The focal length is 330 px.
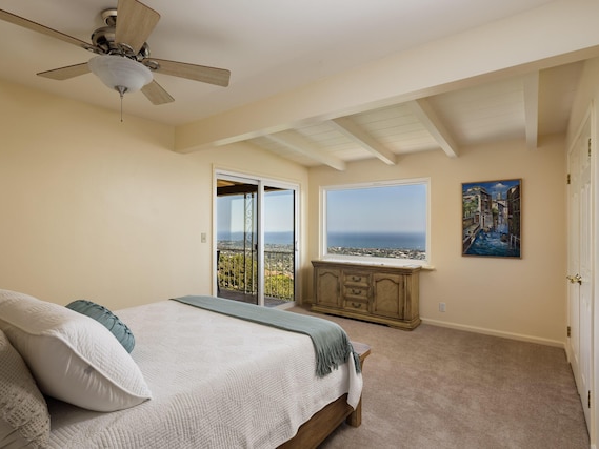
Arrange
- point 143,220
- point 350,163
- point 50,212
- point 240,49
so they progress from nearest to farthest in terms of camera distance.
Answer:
point 240,49, point 50,212, point 143,220, point 350,163

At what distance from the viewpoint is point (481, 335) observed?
4007 millimetres

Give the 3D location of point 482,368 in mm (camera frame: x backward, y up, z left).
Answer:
(-3082, -1325, -1681)

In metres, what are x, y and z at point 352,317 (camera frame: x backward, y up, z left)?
(-4.68, -1.30, -0.74)

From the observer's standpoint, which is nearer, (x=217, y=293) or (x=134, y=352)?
(x=134, y=352)

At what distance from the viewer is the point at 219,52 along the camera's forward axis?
2.16m

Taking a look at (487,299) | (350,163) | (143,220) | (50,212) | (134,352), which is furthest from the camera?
(350,163)

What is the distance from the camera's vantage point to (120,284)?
3.23 meters

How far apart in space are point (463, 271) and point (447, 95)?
237cm

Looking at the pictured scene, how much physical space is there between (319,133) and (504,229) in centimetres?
247

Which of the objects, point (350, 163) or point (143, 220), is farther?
point (350, 163)

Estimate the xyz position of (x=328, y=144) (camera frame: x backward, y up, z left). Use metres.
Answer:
(-4.36, 1.05, -0.38)

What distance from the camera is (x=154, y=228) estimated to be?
138 inches

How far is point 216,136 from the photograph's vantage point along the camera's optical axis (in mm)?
3292

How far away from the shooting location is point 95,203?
3054 mm

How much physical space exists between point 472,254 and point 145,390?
4.02 metres

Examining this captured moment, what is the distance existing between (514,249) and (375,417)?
2778 mm

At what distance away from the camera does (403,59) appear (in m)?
2.13

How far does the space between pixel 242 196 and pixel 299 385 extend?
3285 mm

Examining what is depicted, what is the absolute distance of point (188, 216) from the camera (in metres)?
3.83

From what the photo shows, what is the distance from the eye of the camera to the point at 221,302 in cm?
269

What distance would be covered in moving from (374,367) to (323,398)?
4.55 ft

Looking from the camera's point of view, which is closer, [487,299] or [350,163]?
[487,299]
